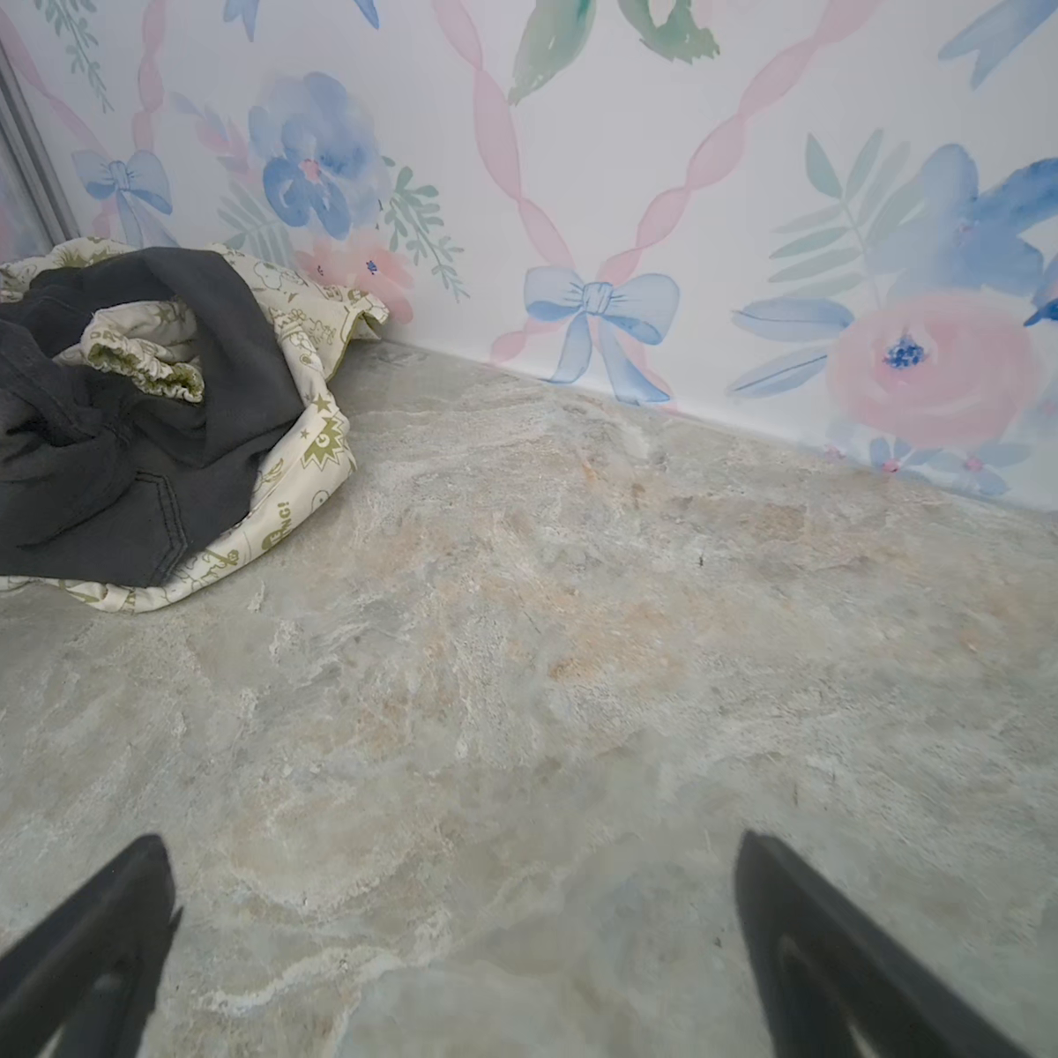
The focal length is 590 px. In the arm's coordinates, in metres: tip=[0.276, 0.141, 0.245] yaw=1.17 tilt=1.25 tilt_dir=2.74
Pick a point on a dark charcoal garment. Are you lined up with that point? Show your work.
Dark charcoal garment: pixel (27, 465)
Going straight down, the gripper lands at: (444, 1050)
Error right in the picture ≈ -0.258 m
Error up in the picture ≈ 0.253 m
Picture right, in the arm's axes = (cos(yaw), sin(yaw)) = (cos(1.17), sin(1.17)) = (0.390, 0.921)
Picture up, in the arm's axes = (-sin(yaw), cos(yaw)) = (-0.921, 0.390)
Move = error right × picture right + error up × picture up = -0.258 × (0.390, 0.921) + 0.253 × (-0.921, 0.390) = (-0.334, -0.139) m
Target = tip + move = (0.276, 0.141) + (-0.334, -0.139) = (-0.058, 0.002) m
Length of the move = √((-0.334)² + (-0.139)²) = 0.362 m
Lined up (within 0.02 m)? 0.362 ≥ 0.02, so no
